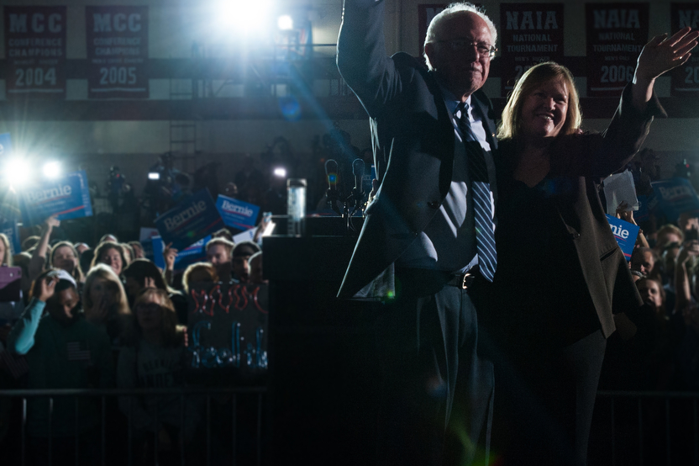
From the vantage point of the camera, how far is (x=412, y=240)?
7.05 feet

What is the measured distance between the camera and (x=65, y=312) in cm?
475

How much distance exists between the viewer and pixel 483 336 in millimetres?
2267

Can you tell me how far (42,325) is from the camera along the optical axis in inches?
186

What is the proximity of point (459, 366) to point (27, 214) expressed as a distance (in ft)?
20.3

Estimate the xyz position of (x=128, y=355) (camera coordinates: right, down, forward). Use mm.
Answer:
(-1321, 732, 4652)

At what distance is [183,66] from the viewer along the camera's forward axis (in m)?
15.0

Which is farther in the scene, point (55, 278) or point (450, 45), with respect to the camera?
point (55, 278)

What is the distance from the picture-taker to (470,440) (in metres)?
2.18

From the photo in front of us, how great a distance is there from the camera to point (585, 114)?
2702mm

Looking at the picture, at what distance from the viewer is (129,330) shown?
487 centimetres

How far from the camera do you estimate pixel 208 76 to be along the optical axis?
46.4ft

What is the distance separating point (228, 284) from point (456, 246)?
12.4 ft

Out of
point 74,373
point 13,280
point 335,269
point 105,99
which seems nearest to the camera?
point 335,269

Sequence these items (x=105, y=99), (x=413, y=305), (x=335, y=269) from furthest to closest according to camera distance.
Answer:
(x=105, y=99) → (x=335, y=269) → (x=413, y=305)

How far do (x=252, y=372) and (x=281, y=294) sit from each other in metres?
0.85

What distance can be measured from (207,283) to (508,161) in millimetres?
3799

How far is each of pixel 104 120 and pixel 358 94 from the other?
15.0 metres

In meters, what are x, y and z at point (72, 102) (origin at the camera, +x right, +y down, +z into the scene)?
(-5.64, -2.66, 15.77)

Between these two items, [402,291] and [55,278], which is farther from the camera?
[55,278]

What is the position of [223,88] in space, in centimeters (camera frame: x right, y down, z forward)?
(-256, -291, 1566)

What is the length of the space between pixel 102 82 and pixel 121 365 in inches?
394

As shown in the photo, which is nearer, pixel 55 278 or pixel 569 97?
pixel 569 97
